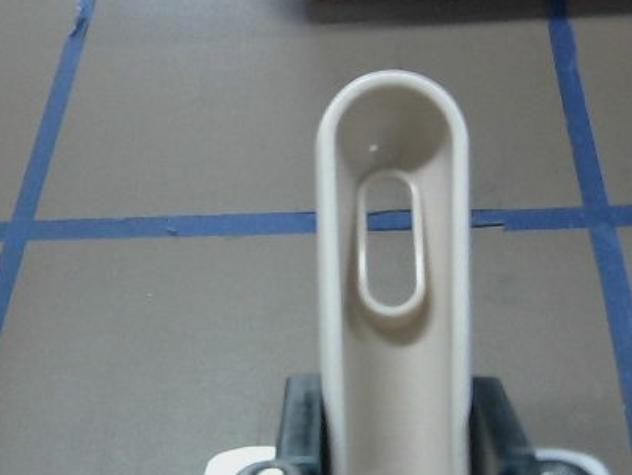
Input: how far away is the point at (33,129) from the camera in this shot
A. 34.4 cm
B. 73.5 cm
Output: A
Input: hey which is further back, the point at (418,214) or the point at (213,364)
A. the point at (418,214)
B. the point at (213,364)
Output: B
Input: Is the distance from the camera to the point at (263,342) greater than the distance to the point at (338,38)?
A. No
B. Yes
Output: A
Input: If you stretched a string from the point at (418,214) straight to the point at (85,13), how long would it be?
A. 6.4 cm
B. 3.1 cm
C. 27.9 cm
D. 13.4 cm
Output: C
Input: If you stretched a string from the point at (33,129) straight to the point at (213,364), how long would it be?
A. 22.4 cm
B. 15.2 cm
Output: B
